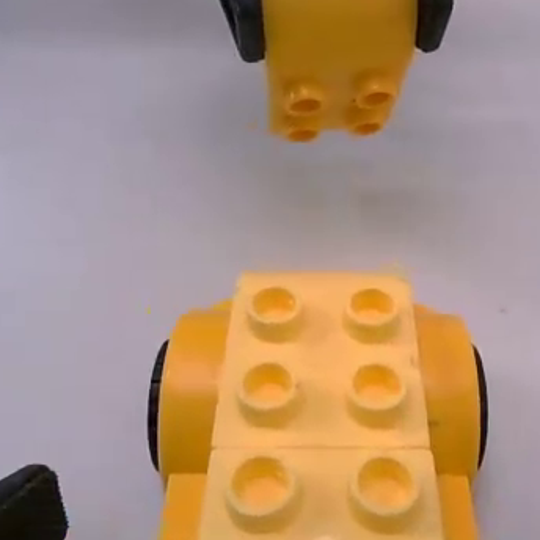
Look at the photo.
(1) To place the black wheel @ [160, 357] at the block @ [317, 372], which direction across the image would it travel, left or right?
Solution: right
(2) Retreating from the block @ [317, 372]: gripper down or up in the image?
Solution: down
